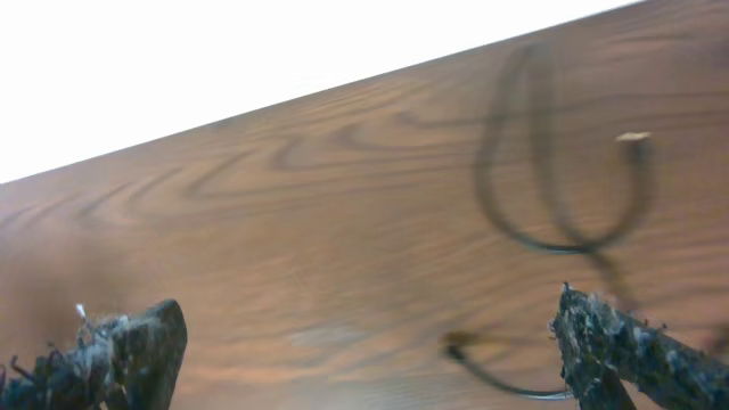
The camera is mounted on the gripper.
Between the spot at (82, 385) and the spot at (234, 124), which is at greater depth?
spot at (234, 124)
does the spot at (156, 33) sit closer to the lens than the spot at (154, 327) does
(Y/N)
N
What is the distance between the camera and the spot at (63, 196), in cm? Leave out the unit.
59.5
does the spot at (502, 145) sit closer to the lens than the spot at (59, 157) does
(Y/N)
Y
